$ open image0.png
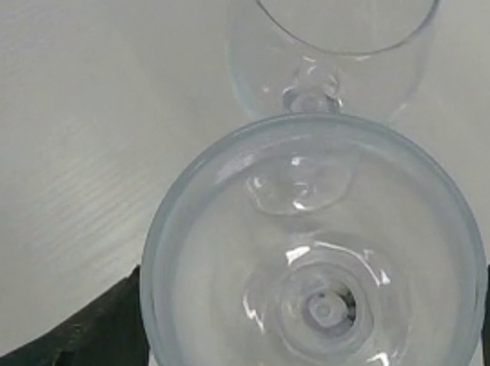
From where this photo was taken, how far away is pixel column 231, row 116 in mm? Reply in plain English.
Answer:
Maybe 417 mm.
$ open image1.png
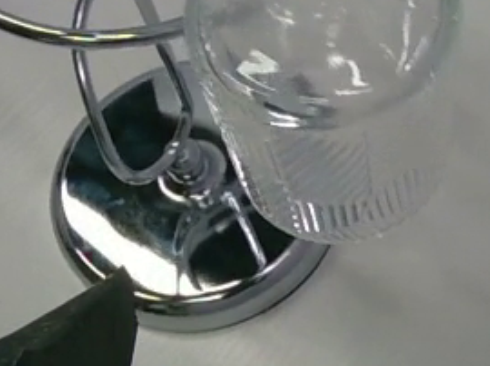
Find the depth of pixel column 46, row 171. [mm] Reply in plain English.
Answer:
About 399 mm.
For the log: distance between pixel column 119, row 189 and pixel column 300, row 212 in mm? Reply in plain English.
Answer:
Somewhere around 185 mm.
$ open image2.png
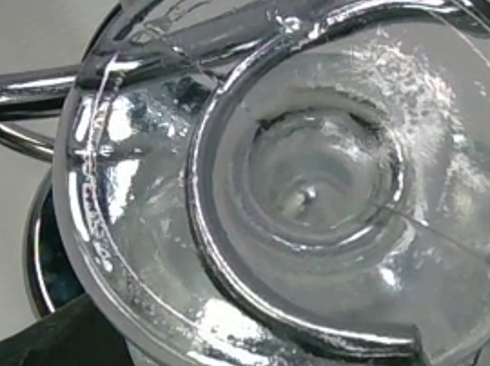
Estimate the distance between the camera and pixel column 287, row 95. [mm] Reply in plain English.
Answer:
86 mm or so.
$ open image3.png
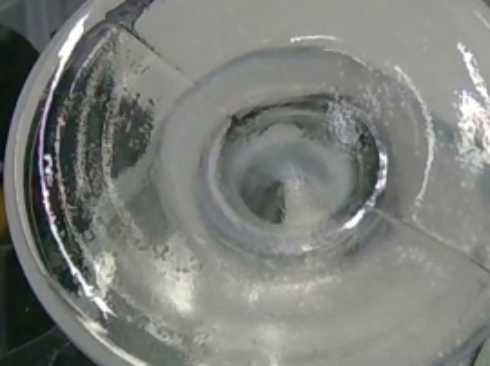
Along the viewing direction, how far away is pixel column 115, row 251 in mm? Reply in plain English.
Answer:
Roughly 97 mm from the viewpoint.
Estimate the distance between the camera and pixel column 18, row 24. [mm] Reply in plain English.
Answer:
766 mm, roughly.
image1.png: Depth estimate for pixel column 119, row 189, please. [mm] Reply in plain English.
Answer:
Estimated at 363 mm.
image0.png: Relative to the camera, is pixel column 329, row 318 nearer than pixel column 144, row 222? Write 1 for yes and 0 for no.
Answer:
1
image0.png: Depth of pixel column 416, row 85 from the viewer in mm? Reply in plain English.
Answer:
Roughly 425 mm.
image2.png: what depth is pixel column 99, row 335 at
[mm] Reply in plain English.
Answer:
Close to 132 mm.
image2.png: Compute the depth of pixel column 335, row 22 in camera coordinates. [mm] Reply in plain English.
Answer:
The camera is 87 mm from pixel column 335, row 22.
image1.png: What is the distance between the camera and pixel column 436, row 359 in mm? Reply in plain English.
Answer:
About 314 mm from the camera.
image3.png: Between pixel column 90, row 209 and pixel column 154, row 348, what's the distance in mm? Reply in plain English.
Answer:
It comes to 21 mm.
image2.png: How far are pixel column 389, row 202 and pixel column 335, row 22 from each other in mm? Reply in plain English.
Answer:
24 mm or so.
